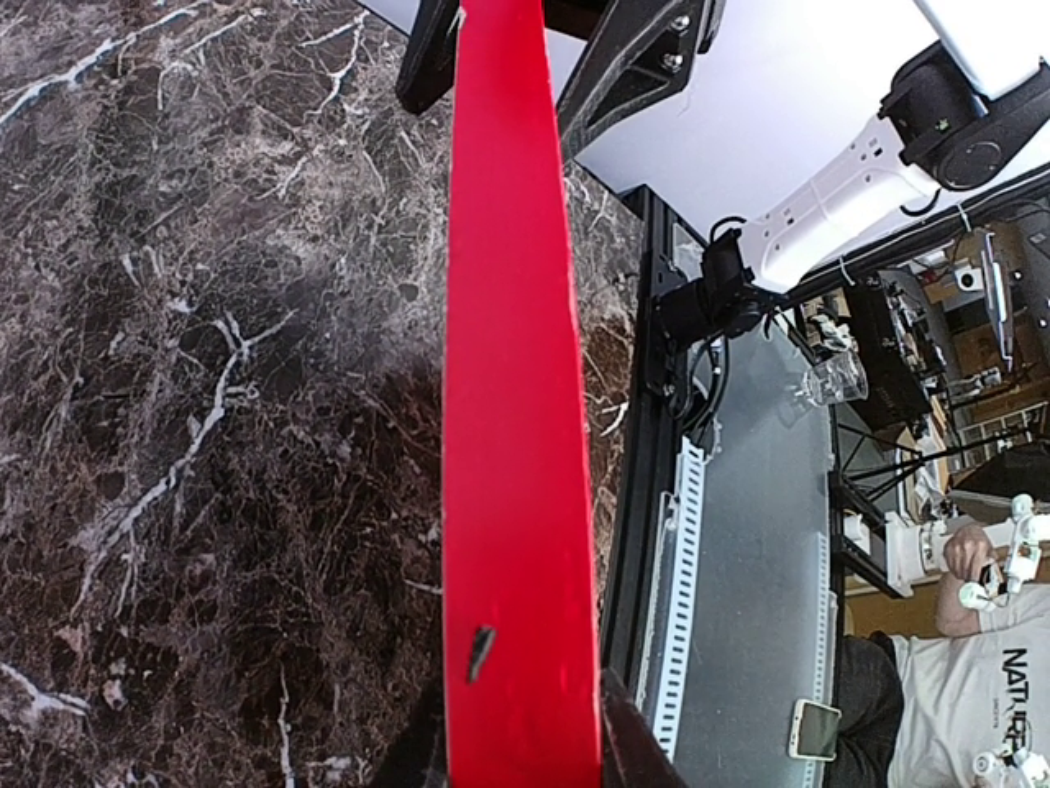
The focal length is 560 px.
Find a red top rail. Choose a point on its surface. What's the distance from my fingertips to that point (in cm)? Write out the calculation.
Where the fingertips would meet: at (524, 694), depth ≈ 9.2 cm
Red top rail: at (511, 412), depth ≈ 8.2 cm
Ahead = object depth - fingertip depth = 8.2 - 9.2 = -1.0 cm
Right of the fingertips ≈ -0.2 cm
Down from the fingertips ≈ -5.2 cm
Total distance = √(ahead² + right² + down²) = √((-1.0)² + (-0.2)² + (-5.2)²) = 5.3 cm
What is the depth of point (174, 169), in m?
0.312
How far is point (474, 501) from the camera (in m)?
0.078
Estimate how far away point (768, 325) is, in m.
0.778
